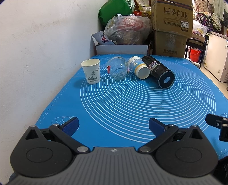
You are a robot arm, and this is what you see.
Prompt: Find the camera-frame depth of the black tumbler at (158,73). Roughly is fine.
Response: roughly 33 cm

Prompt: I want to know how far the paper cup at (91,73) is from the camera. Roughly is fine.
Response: roughly 36 cm

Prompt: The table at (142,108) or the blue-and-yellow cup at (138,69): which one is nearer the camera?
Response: the table

